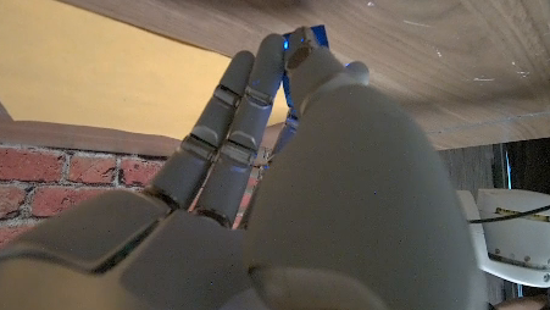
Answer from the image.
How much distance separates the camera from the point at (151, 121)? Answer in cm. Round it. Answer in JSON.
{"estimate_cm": 38}
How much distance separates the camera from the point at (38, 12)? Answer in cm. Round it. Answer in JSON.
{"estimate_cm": 16}
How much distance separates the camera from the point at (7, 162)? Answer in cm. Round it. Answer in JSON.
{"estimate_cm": 53}
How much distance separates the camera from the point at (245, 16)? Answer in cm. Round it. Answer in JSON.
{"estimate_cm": 17}
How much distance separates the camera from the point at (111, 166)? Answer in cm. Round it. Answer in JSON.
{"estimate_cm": 64}
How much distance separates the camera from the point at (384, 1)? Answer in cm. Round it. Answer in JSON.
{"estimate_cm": 16}
